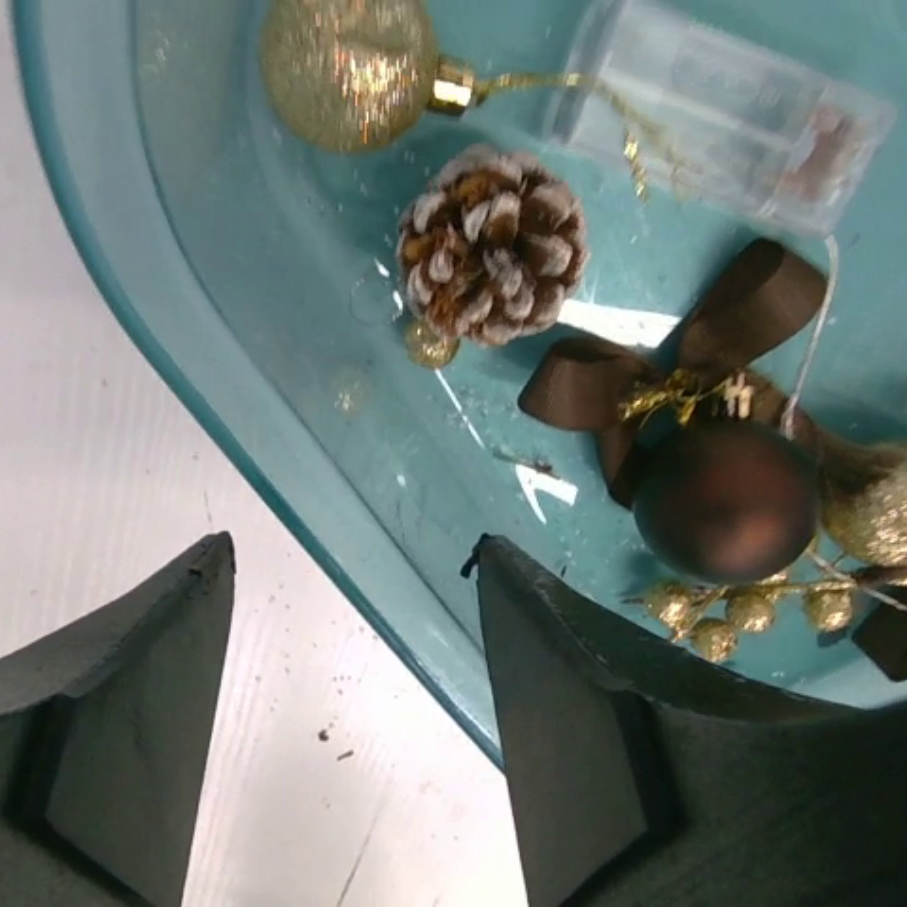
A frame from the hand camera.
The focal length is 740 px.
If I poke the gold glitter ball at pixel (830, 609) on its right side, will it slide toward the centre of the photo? Yes.
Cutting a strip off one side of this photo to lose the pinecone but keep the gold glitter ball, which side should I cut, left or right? Left.
